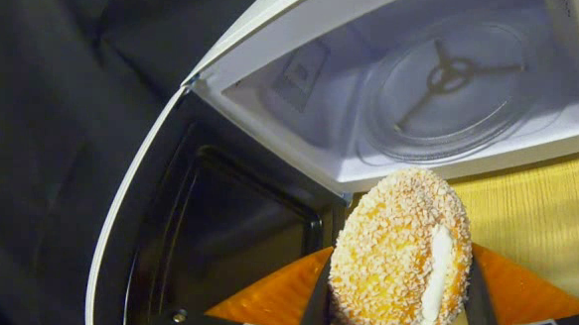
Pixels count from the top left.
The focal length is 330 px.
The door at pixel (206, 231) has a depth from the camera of 22.2 cm.
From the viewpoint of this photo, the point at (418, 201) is 11.5 cm away.
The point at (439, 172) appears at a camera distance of 27.5 cm.
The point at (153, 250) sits 18.3 cm from the camera.
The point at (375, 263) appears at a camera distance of 11.0 cm.
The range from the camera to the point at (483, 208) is 24.8 cm.
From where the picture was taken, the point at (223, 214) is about 24.2 cm away.
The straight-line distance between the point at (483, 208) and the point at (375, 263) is 19.8 cm.
